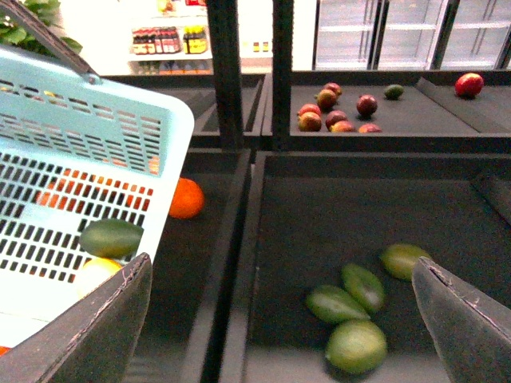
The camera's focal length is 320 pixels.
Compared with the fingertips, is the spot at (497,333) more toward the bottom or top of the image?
bottom

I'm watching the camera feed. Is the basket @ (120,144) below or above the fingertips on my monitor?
above

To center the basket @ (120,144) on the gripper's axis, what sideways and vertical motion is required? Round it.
8 inches left / 4 inches down

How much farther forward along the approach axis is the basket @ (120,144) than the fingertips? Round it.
14 inches

